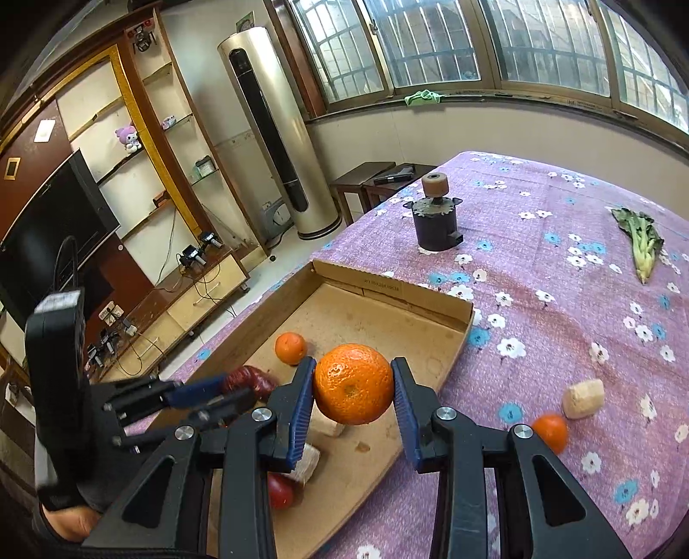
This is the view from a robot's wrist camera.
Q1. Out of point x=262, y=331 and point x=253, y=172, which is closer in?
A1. point x=262, y=331

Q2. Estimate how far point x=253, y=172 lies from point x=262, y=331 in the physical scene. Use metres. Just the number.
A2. 2.00

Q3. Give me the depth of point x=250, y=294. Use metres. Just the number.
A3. 1.77

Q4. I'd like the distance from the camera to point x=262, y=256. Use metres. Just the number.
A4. 2.04

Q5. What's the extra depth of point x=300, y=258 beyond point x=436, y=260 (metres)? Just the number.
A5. 1.59

